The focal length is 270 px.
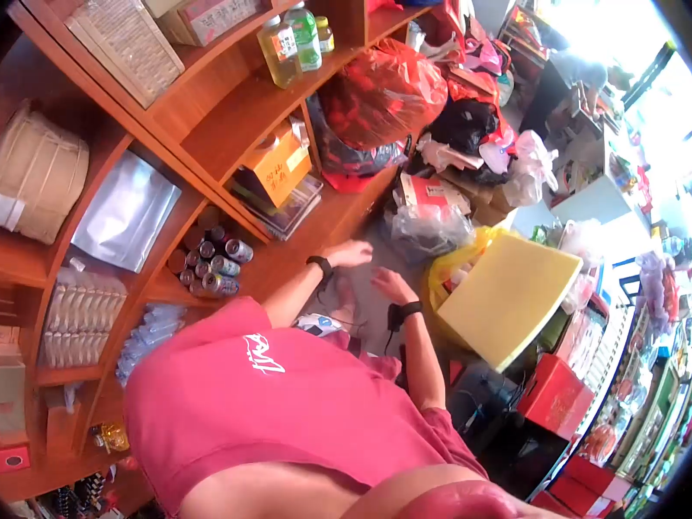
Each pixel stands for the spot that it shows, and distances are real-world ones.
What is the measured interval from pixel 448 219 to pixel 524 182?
0.559 meters

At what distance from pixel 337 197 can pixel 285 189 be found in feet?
0.677

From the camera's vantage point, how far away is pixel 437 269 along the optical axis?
1.184 metres

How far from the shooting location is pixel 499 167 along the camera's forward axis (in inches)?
46.07

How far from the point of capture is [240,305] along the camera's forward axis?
415 millimetres

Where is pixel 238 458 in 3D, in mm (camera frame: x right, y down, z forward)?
(-77, 148, 143)

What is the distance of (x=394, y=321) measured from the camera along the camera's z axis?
2.160 ft

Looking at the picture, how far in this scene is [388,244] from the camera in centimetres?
165.5

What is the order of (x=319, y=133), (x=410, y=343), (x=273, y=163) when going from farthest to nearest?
1. (x=319, y=133)
2. (x=273, y=163)
3. (x=410, y=343)

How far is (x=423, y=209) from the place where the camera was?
1134 millimetres

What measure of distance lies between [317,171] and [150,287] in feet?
2.373

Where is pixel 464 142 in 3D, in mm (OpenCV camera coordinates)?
(839, -807, 1591)

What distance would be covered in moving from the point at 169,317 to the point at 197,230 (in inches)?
12.77

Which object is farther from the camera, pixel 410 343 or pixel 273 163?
pixel 273 163

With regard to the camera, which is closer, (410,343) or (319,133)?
(410,343)

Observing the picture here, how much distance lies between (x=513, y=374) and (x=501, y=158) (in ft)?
3.549

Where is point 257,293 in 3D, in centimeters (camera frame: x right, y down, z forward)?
(-32.4, 12.7, 92.8)

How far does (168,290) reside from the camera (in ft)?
2.445

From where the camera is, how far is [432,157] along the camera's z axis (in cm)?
121.1

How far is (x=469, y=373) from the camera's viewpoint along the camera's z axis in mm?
693

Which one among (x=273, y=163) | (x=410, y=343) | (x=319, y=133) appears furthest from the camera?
(x=319, y=133)

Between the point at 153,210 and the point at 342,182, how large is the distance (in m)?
0.664
